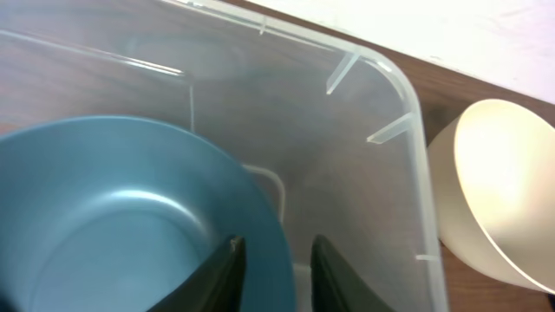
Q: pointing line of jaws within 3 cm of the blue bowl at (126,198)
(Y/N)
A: N
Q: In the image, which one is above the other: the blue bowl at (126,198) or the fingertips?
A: The blue bowl at (126,198)
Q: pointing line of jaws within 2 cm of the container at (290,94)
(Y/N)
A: N
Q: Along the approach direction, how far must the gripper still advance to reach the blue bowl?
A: About 5.9 cm
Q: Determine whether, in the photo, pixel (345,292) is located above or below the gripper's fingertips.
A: Below
